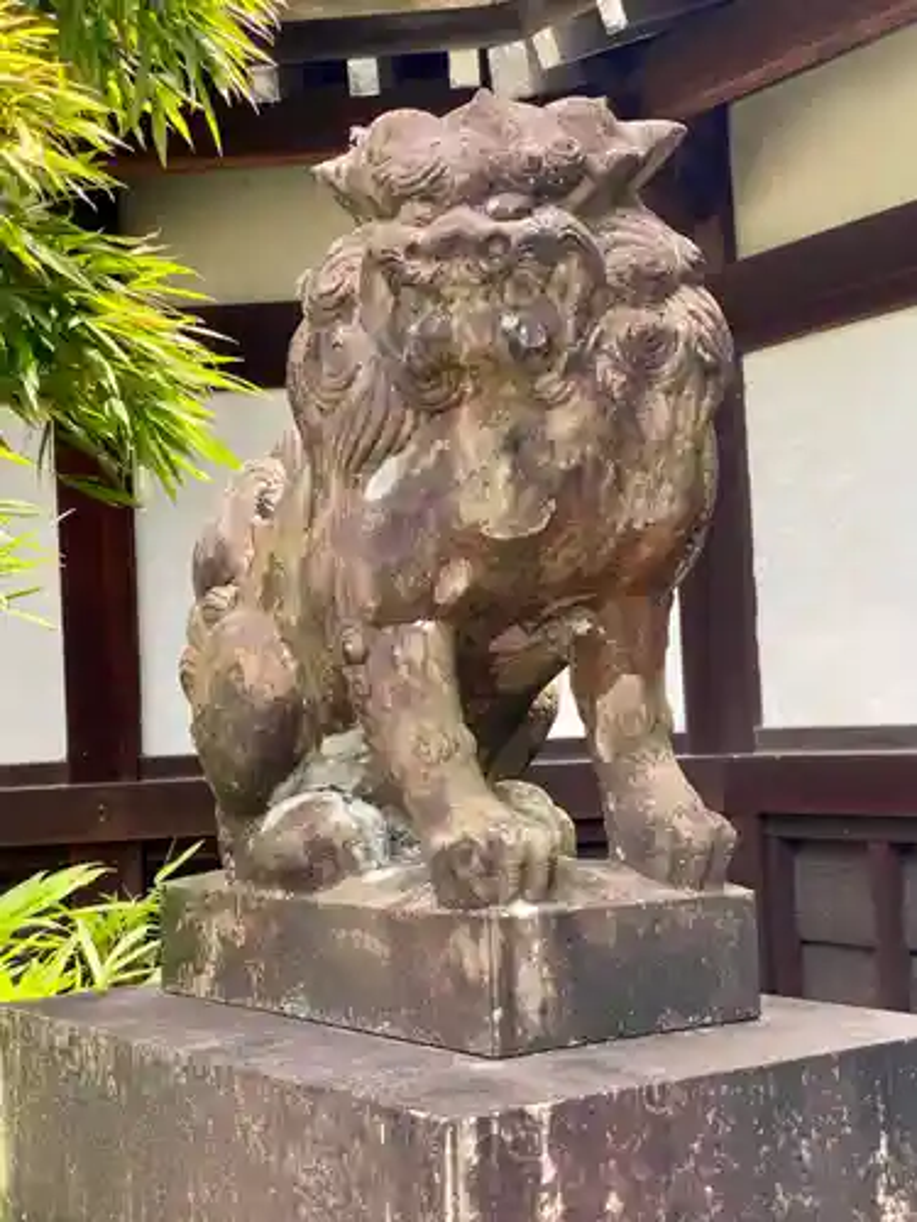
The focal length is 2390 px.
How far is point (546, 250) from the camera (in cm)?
249.6
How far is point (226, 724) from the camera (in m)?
2.821
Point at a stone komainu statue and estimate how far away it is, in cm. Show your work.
Location: (468, 519)
Edge pixels: (394, 856), (563, 101)
Apparent size = sqrt((563 - 394)**2 + (856 - 101)**2) = 774 px
Real size ~ 84.0 cm
Depth = focal length * real size / apparent size = 2390 * 84.0 / 774 = 259.4 cm
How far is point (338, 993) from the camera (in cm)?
264.3
